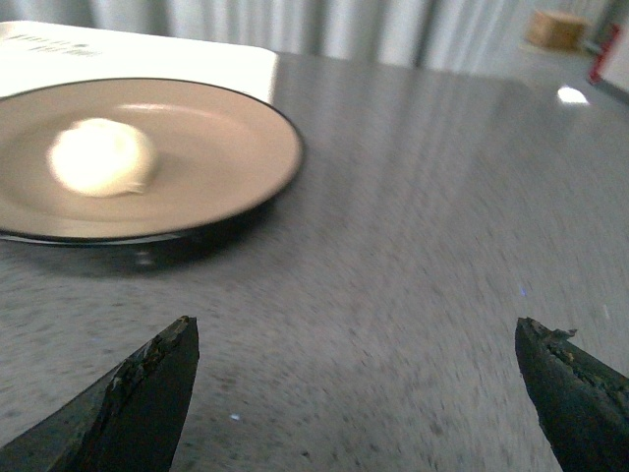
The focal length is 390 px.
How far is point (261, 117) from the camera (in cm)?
31.4
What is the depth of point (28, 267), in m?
0.22
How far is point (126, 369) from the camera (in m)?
0.08
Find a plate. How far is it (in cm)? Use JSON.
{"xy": [236, 147], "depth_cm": 30.8}
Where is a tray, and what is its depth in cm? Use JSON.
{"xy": [196, 61], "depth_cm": 55.1}
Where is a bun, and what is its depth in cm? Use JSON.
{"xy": [101, 157], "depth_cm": 22.7}
